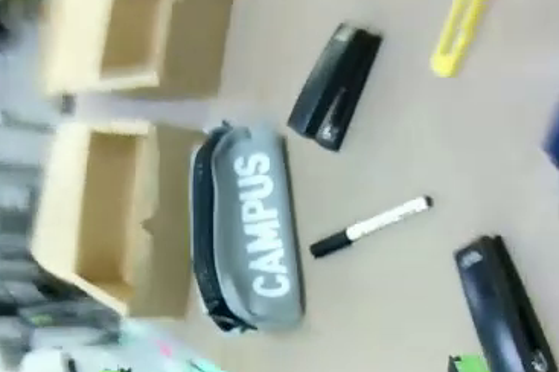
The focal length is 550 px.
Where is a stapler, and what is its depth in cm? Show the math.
Location: (326, 102)
Edges: (312, 138), (356, 27)
Size in the image = sqrt((356 - 312)**2 + (138 - 27)**2) = 119 px
True size ~ 11.1 cm
Distance from the camera = focal length * true size / size in the image = 550 * 11.1 / 119 = 51.3 cm
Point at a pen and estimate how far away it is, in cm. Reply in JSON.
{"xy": [340, 240], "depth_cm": 51.5}
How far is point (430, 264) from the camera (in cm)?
44.9
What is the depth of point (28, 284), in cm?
256.0
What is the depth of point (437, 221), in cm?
44.6
